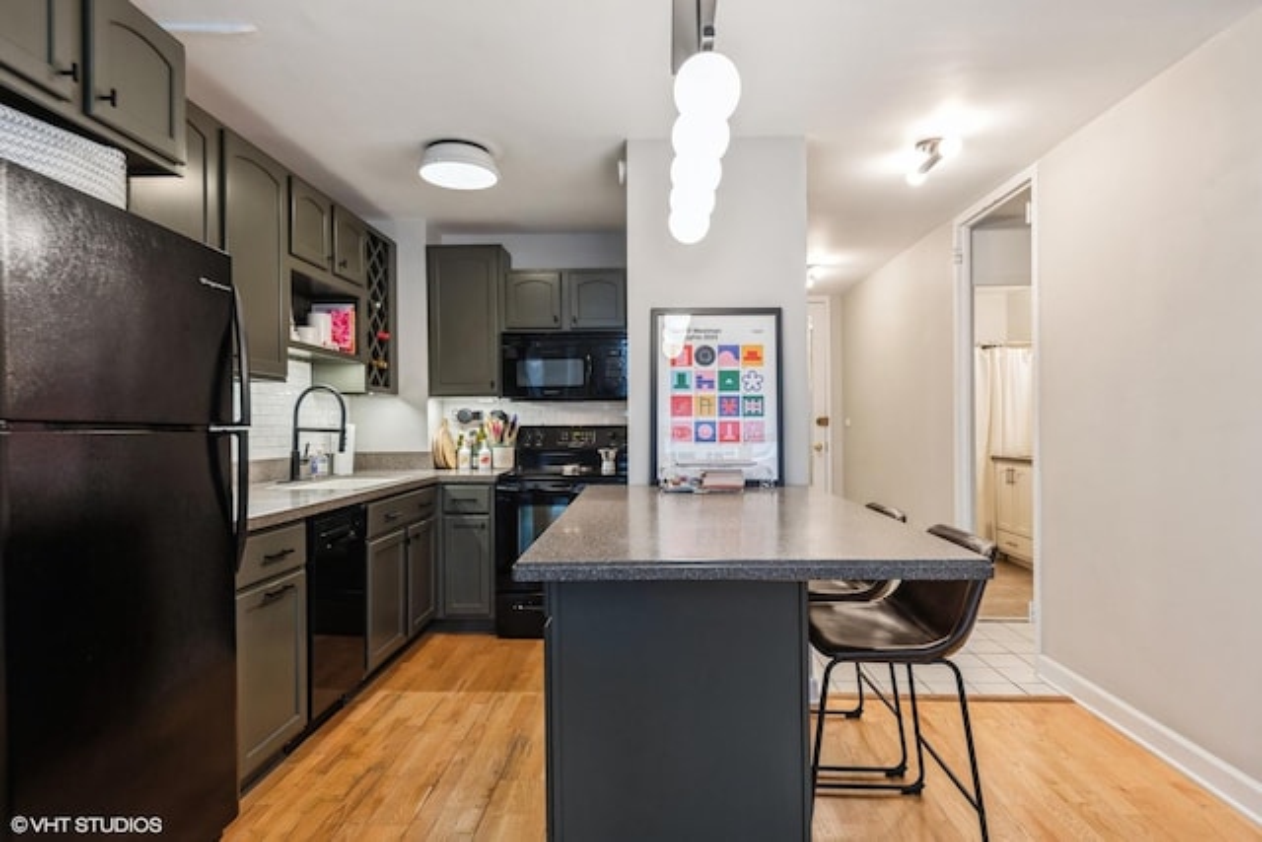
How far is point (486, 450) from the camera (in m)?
3.963
